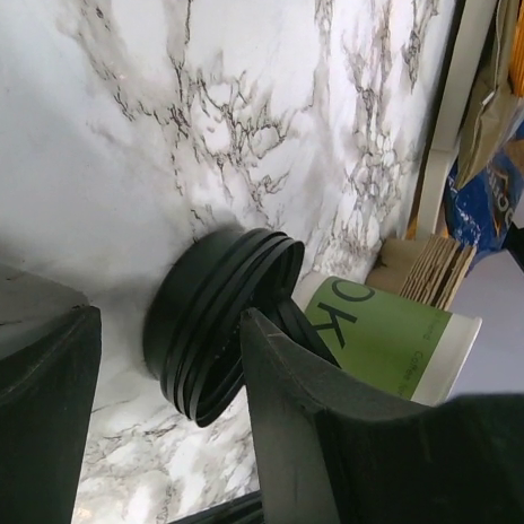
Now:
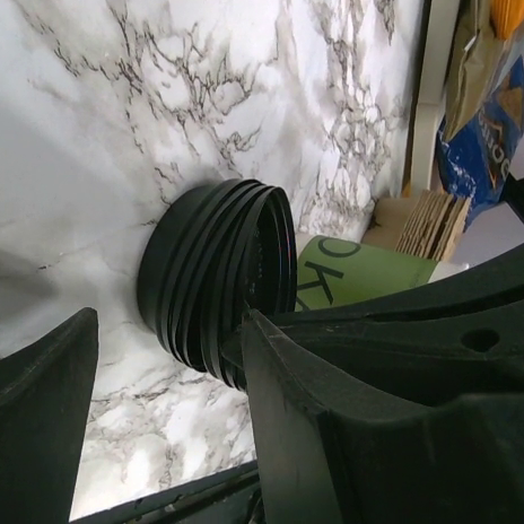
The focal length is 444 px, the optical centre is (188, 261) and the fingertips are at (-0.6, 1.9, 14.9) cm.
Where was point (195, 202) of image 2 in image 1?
[223, 248]
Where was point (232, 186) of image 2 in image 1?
[259, 239]
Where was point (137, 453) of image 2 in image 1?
[139, 489]
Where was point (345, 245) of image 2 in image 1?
[358, 289]
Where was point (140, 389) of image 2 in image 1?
[151, 425]
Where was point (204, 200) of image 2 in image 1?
[232, 247]
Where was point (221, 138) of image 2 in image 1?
[254, 181]
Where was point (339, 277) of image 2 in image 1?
[352, 321]
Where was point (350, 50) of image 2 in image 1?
[377, 98]
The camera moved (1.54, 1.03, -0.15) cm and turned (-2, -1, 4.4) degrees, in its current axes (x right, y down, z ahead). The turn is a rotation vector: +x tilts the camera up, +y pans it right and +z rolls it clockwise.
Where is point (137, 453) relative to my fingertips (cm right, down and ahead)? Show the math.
In image 1: (139, 489)
Lens distortion: small
Corrected for the turn = (139, 489) rotated by (2, 1, -4.4) degrees = (164, 472)
Shift in x = 164 - 137 = 27 px
Pixels from centre = 164 - 188 = -24 px
Depth = (focal length * move right - pixels from centre * move ahead) / shift = (444 * 1.54 - (-24) * (-0.15)) / 27 = (683.76 - 3.6) / 27 = 680.16 / 27 = 25.2 cm
Right of the camera = (x - centre x) * depth / focal length = (137 - 188) * 25.2 / 444 = -2.9 cm
Down from the camera = (y - centre y) * depth / focal length = (453 - 261) * 25.2 / 444 = 10.9 cm
From the fingertips = (right, down, depth) - fingertips = (-2.9, 10.9, 25.2) - (-0.6, 1.9, 14.9) = (-2.3, 9.0, 10.3) cm
Is that point where the fingertips would close? no
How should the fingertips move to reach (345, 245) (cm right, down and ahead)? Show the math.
In image 1: (358, 289)
Lens distortion: small
Corrected for the turn = (358, 289) rotated by (2, 1, -4.4) degrees = (368, 260)
Shift in x = 368 - 345 = 23 px
Pixels from centre = 368 - 188 = 180 px
Depth = (focal length * move right - pixels from centre * move ahead) / shift = (444 * 1.54 - 180 * (-0.15)) / 23 = (683.76 - (-27)) / 23 = 710.76 / 23 = 30.9 cm
Right of the camera = (x - centre x) * depth / focal length = (345 - 188) * 30.9 / 444 = 10.9 cm
Down from the camera = (y - centre y) * depth / focal length = (245 - 261) * 30.9 / 444 = -1.1 cm
From the fingertips = (right, down, depth) - fingertips = (10.9, -1.1, 30.9) - (-0.6, 1.9, 14.9) = (11.5, -3.0, 16.0) cm
Is that point where the fingertips would close? no
